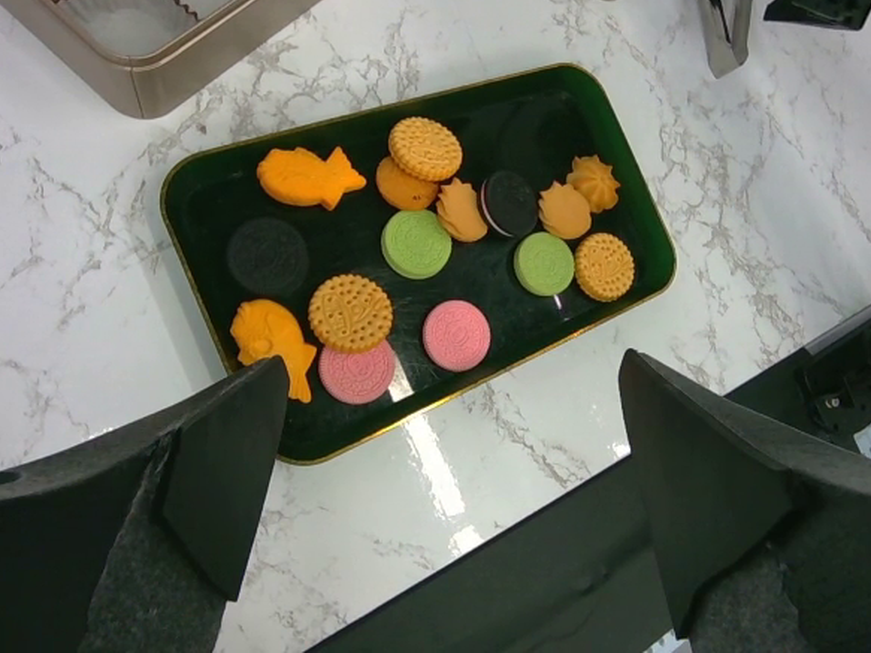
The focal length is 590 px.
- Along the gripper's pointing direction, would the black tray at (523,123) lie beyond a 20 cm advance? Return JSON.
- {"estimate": true}
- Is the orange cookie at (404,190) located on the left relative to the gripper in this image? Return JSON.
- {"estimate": true}
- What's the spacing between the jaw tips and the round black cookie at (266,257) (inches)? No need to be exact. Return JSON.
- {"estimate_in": 8}
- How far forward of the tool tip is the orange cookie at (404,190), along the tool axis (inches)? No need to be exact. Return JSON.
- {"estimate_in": 8}
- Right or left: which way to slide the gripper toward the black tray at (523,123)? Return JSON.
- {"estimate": "right"}
